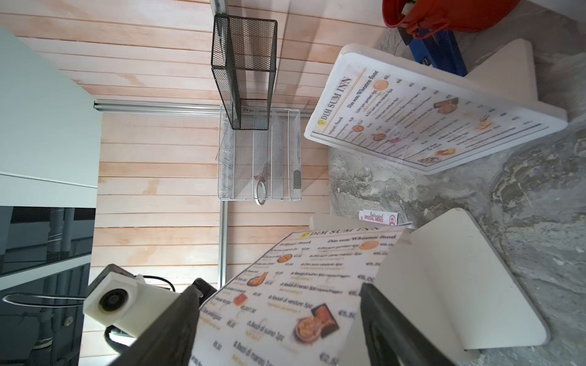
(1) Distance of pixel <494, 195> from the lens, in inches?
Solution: Pixel <494, 195> sits about 9.9 in away.
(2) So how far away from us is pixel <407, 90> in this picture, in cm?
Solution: Maybe 19.8 cm.
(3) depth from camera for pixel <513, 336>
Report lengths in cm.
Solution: 23.2 cm.
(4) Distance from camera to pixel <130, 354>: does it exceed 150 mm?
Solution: No.
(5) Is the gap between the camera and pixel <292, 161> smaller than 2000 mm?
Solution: Yes.
